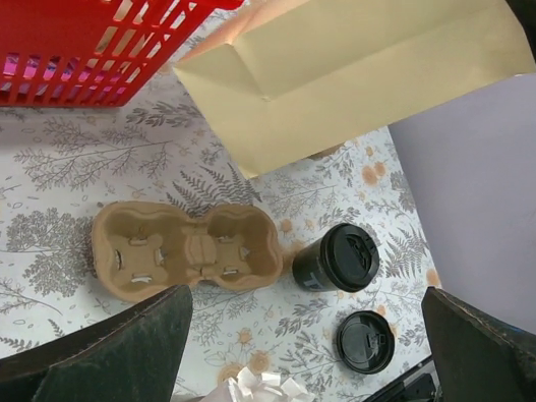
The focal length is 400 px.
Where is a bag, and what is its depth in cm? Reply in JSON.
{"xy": [295, 76], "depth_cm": 30.8}
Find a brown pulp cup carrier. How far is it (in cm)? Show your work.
Location: (151, 248)
Edges: (94, 251), (281, 251)
Apparent size = 281 - 94 = 187 px
Physical size ~ 21.3 cm
Distance = focal length * physical size / apparent size = 400 * 21.3 / 187 = 45.6 cm
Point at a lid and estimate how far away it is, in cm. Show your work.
Location: (365, 338)
Edges: (365, 311), (365, 374)
Apparent size = 374 - 311 = 63 px
Physical size ~ 9.1 cm
Distance = focal length * physical size / apparent size = 400 * 9.1 / 63 = 57.8 cm
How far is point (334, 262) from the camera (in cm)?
48.8
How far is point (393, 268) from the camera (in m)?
0.716
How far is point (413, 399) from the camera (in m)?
0.621
